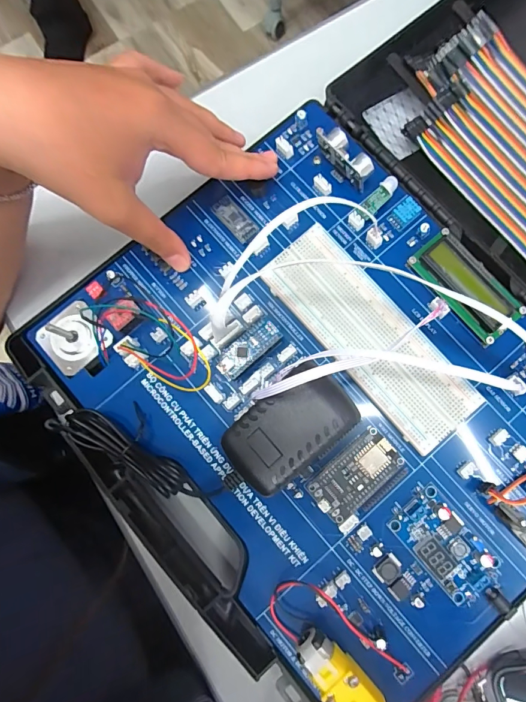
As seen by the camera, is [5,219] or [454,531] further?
[5,219]

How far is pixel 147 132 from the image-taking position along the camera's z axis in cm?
22.8

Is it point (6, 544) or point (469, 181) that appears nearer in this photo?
point (6, 544)

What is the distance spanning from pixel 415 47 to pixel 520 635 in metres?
0.458

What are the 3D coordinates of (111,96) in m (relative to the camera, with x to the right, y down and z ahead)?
(-0.069, -0.123, 0.219)

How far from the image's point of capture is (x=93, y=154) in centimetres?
22.1

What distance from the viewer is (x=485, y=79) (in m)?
0.290

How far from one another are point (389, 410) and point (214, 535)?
0.160 metres

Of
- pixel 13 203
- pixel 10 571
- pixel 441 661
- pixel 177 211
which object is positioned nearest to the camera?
pixel 441 661

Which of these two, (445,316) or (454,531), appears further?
(445,316)

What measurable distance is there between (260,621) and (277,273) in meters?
0.227

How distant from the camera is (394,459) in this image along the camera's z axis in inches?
8.54

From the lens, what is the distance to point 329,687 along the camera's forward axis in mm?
188

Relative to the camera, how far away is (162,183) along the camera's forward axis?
1.161ft

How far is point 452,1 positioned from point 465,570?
421 mm

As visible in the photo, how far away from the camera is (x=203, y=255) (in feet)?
0.947

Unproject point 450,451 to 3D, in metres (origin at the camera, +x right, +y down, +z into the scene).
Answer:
(0.127, 0.068, 0.224)

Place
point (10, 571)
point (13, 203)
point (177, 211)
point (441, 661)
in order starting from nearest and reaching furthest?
point (441, 661), point (10, 571), point (13, 203), point (177, 211)

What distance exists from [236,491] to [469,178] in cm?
29.2

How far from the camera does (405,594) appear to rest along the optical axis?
0.206 meters

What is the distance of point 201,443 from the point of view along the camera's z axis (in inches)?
10.10

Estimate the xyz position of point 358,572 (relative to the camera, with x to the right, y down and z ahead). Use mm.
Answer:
(63, 142, 217)

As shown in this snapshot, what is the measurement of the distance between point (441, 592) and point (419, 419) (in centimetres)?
11.0
